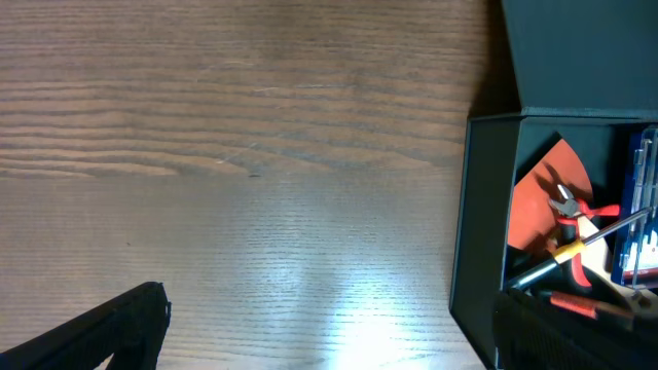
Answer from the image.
[INFO] the pliers at 572,209 sideways distance from gripper: 7 inches to the right
[INFO] the yellow-and-black screwdriver lateral offset relative to the gripper: 7 inches to the right
[INFO] the yellow-and-black screwdriver depth: 10 inches
[INFO] fingers to the pliers at 572,209 forward along the tool axis: 6 inches
